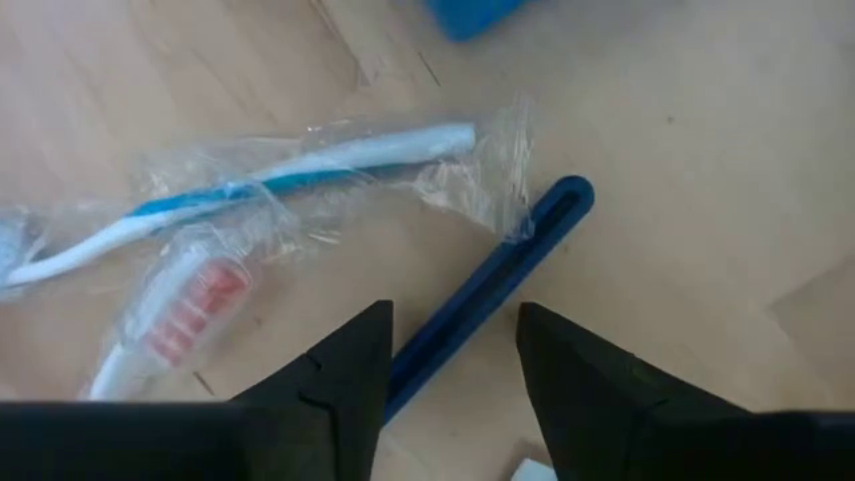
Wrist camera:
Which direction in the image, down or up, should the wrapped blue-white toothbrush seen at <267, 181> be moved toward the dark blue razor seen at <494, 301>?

down

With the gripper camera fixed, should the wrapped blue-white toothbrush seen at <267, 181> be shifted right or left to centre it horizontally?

right

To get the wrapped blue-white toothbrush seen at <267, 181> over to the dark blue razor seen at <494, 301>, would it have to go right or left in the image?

right

